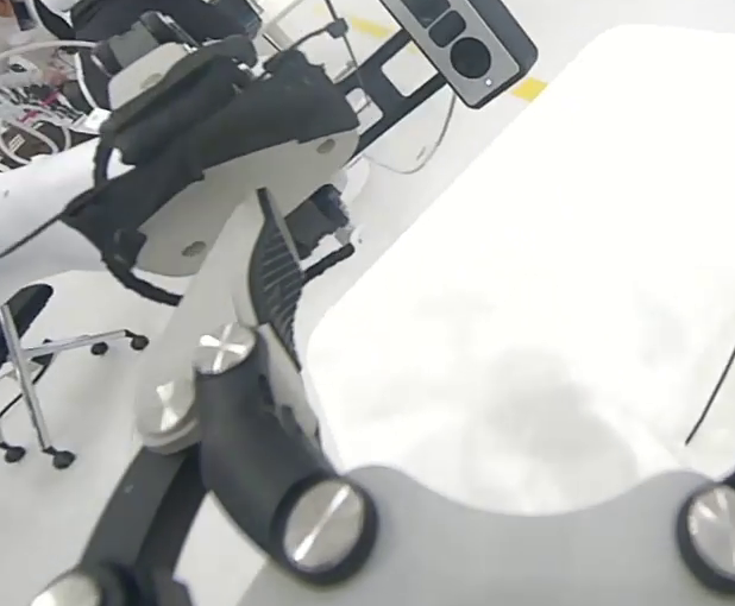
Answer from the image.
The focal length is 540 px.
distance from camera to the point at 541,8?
about 2.112 metres
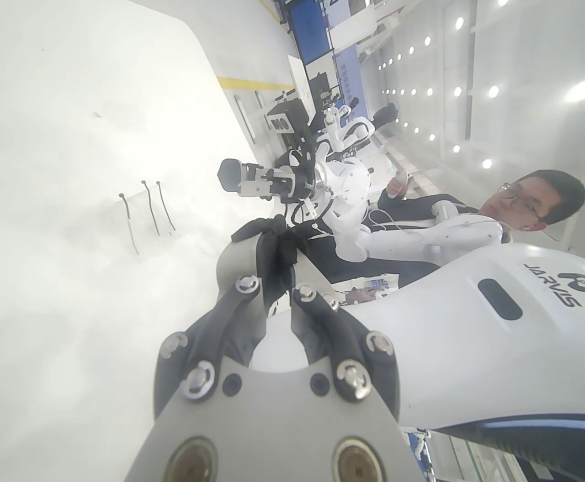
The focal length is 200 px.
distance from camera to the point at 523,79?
about 3.230 metres
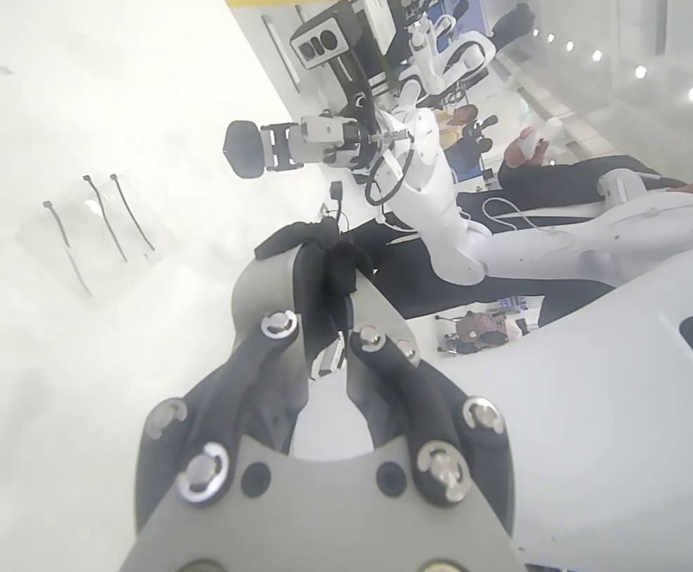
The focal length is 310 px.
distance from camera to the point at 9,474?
about 0.239 metres
